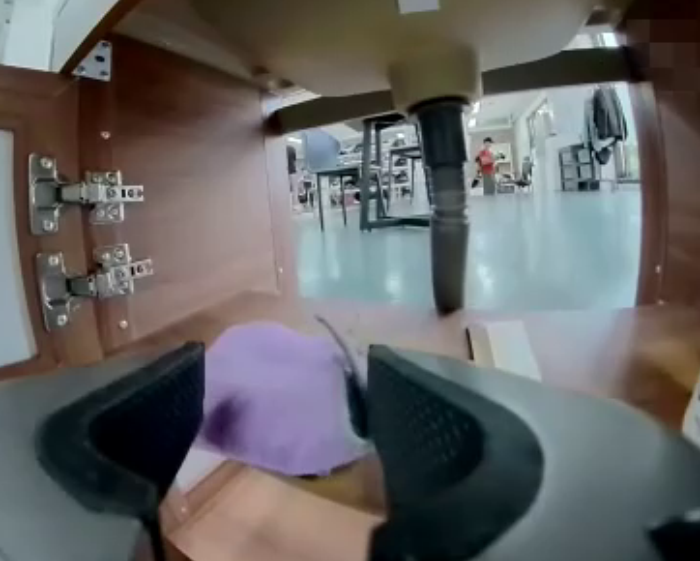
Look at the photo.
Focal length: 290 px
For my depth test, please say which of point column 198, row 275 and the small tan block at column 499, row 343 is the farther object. point column 198, row 275
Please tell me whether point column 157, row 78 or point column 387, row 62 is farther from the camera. point column 157, row 78
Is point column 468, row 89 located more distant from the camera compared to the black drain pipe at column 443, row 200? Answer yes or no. no
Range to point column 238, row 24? 157 mm
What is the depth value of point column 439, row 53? 171 mm
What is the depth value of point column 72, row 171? 153 mm
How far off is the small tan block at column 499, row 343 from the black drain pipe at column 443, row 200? 125 mm
